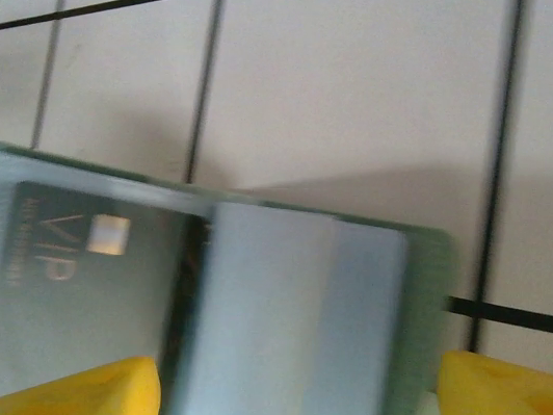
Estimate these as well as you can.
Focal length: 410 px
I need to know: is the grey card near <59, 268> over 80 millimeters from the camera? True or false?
true
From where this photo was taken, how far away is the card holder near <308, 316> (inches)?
4.2 inches
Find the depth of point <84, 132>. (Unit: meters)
0.183 meters
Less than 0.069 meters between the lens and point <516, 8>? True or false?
false
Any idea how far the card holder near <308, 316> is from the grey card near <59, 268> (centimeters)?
7.1 centimeters
